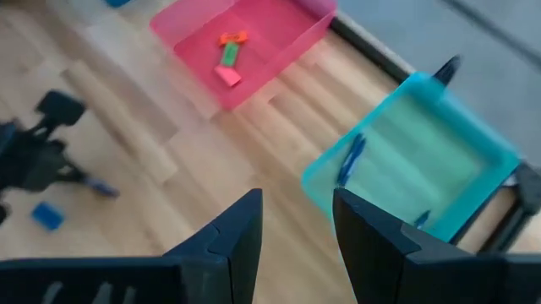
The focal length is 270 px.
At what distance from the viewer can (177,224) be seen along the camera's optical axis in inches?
15.91

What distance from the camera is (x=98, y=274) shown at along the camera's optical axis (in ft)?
0.114

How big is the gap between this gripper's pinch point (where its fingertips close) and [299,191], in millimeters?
316

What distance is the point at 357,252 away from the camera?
3.27 inches

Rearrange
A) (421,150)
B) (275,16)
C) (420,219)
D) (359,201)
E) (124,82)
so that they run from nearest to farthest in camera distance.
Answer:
(359,201)
(420,219)
(421,150)
(124,82)
(275,16)

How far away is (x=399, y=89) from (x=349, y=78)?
0.308 feet

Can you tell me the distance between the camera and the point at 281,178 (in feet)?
1.400

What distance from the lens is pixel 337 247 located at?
1.305 feet

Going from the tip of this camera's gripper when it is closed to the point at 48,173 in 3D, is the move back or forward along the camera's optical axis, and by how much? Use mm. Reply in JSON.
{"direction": "forward", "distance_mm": 202}

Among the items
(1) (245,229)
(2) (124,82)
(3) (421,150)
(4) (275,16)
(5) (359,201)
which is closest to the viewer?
(1) (245,229)

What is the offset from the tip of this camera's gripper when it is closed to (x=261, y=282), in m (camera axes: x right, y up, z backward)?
(-0.031, -0.164, -0.274)

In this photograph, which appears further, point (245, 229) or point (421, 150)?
point (421, 150)

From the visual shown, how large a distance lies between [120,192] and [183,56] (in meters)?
0.256

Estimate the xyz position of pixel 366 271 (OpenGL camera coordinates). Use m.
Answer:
(0.026, -0.034, -0.077)

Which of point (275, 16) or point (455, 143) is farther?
point (275, 16)

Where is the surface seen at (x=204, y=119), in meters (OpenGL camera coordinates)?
(-0.118, 0.055, -0.454)

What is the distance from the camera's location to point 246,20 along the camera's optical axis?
0.512 meters

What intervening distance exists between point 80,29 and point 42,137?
0.291m

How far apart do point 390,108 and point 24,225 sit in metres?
0.598

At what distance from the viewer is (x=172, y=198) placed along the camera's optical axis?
16.33 inches

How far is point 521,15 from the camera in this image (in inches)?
65.85

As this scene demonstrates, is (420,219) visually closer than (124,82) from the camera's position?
Yes

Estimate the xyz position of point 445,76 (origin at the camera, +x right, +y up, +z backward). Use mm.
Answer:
(274, 124, -441)

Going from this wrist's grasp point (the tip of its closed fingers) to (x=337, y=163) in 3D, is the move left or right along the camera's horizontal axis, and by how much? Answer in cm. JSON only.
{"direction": "right", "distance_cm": 8.7}

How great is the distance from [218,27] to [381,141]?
35.8cm

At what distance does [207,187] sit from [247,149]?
8.5 centimetres

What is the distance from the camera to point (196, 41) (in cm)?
49.8
